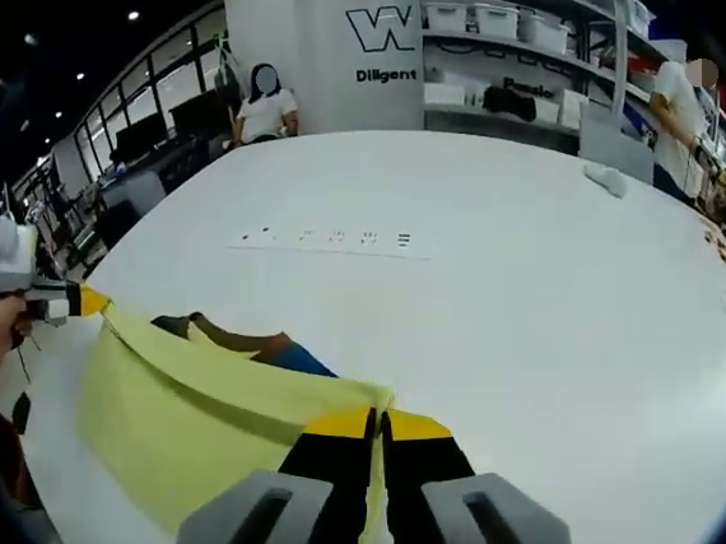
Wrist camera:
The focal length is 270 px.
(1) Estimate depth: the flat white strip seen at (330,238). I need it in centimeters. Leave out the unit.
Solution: 33.9
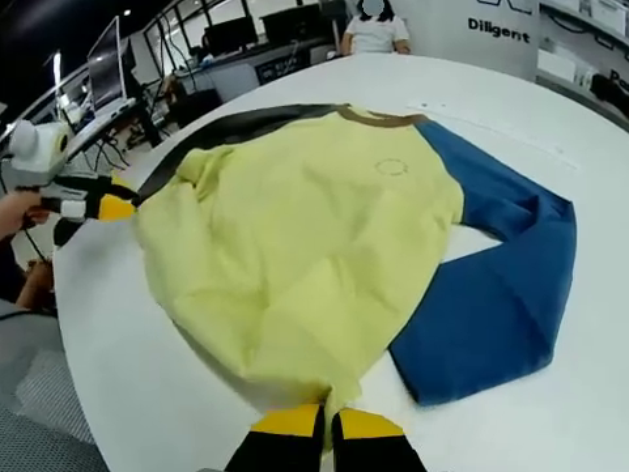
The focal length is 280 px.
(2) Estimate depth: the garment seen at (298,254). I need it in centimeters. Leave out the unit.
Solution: 20.4
